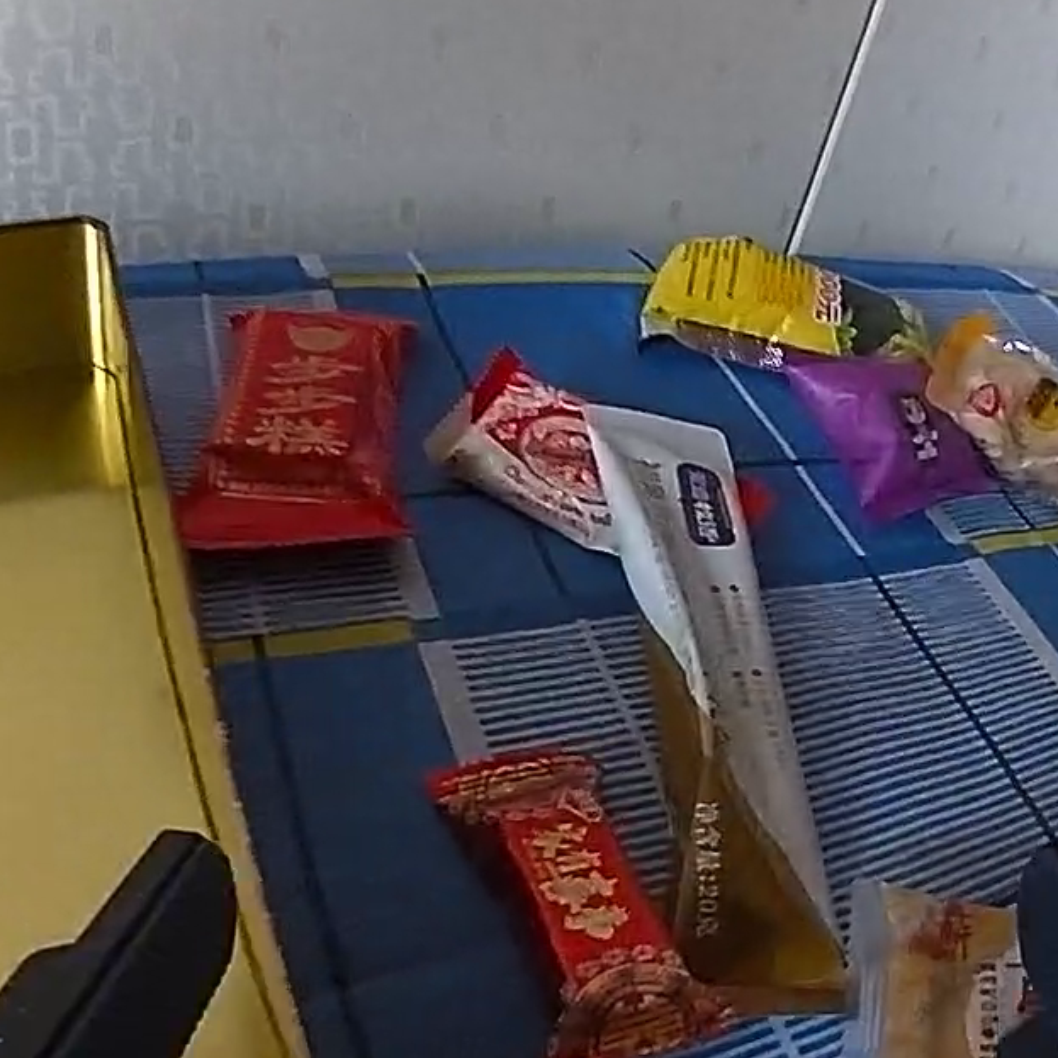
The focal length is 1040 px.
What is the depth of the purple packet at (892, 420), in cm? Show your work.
True size ≈ 3.5 cm
Endpoints: (835, 452), (928, 401)
Size in pixels = √((928 − 835)² + (452 − 401)²) = 106 px
Depth = focal length × true size / size in pixels = 1040 × 3.5 / 106 = 34.3 cm
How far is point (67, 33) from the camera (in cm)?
29.5
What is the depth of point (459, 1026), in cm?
17.9
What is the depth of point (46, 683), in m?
0.208
